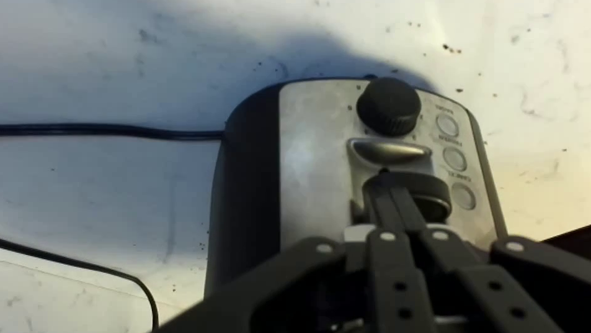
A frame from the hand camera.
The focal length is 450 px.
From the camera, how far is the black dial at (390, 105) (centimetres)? 19.9
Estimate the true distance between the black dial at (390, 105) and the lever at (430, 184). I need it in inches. 1.5
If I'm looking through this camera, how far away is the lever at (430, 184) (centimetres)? 18.8
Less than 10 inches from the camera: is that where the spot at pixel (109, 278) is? No.
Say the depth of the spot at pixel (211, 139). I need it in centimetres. 28.3
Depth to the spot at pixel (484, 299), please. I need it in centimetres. 9.1
